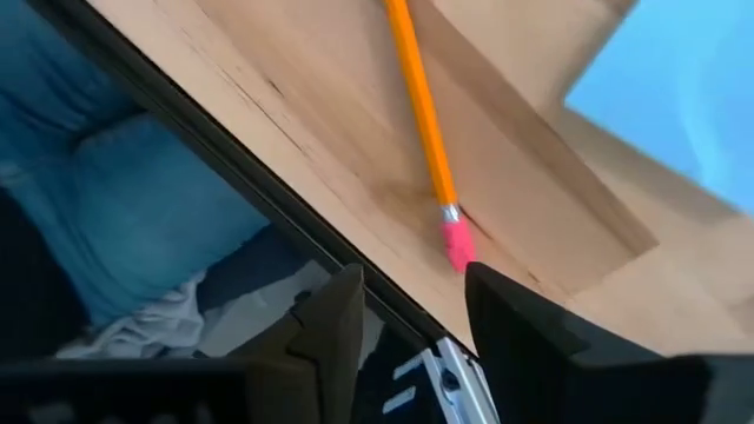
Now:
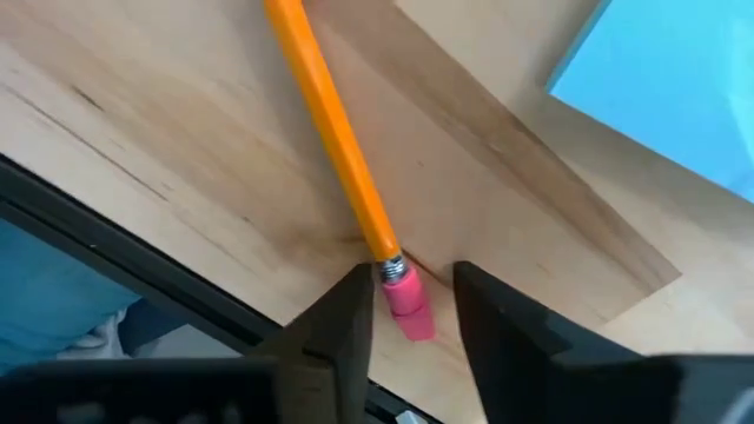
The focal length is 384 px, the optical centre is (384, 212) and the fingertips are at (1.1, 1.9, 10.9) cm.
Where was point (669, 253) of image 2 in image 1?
[651, 227]
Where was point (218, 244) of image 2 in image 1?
[335, 192]
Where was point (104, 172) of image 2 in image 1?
[273, 135]
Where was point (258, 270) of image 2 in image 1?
[358, 213]
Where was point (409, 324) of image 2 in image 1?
[455, 255]
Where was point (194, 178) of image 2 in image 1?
[330, 144]
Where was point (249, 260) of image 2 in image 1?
[353, 206]
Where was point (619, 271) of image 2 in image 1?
[611, 237]
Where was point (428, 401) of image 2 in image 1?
[464, 332]
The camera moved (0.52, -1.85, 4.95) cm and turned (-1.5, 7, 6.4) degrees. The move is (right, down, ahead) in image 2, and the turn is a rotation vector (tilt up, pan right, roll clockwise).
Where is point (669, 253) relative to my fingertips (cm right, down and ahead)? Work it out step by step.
Match in image 1: (651, 227)
Lens distortion: small
Without the rotation = (651, 227) rotated by (1.5, -7, -6.4) degrees = (586, 191)
Disparity in x = 586 - 669 = -83 px
Pixels from centre = 586 - 384 = 202 px
Depth = (focal length * move right - pixels from centre * move ahead) / disparity = (384 * 0.52 - 202 * 4.95) / (-83) = (199.68 - 999.9) / (-83) = -800.22 / (-83) = 9.6 cm
Right of the camera = (x - centre x) * depth / focal length = (669 - 384) * 9.6 / 384 = 7.1 cm
Down from the camera = (y - centre y) * depth / focal length = (253 - 212) * 9.6 / 384 = 1.0 cm
Offset = (right, down, depth) - fingertips = (7.1, 1.0, 9.6) - (1.1, 1.9, 10.9) = (6.0, -0.9, -1.3) cm
Is that point where the fingertips would close? no
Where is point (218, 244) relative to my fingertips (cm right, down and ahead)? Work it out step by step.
Match in image 1: (335, 192)
Lens distortion: small
Without the rotation = (335, 192) rotated by (1.5, -7, -6.4) degrees = (284, 190)
Disparity in x = 284 - 218 = 66 px
Pixels from centre = 284 - 384 = -100 px
Depth = (focal length * move right - pixels from centre * move ahead) / disparity = (384 * 0.52 - (-100) * 4.95) / 66 = (199.68 - (-495)) / 66 = 694.68 / 66 = 10.5 cm
Right of the camera = (x - centre x) * depth / focal length = (218 - 384) * 10.5 / 384 = -4.5 cm
Down from the camera = (y - centre y) * depth / focal length = (244 - 212) * 10.5 / 384 = 0.9 cm
Offset = (right, down, depth) - fingertips = (-4.5, 0.9, 10.5) - (1.1, 1.9, 10.9) = (-5.6, -1.0, -0.4) cm
Is that point where the fingertips would close? no
